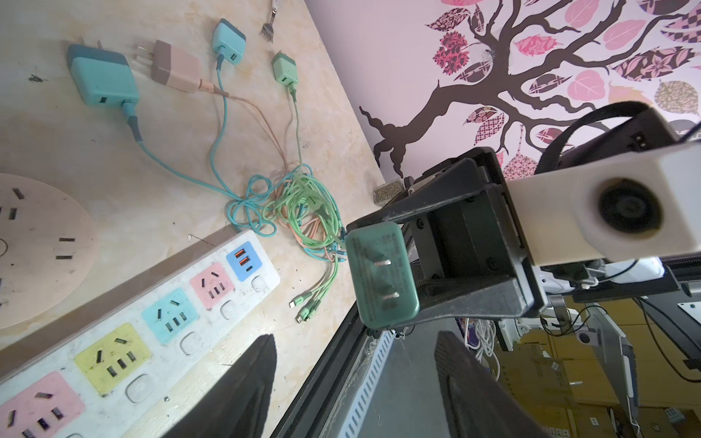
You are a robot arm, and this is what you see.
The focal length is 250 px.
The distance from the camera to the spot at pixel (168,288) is 9 inches.
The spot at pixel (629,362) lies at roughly 21 inches from the camera.
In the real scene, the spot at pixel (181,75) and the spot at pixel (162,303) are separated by 10 inches, point to point.
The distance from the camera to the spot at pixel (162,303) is 9 inches.
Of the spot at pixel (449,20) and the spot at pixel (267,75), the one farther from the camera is the spot at pixel (449,20).
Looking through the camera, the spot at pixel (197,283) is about 10 inches away.
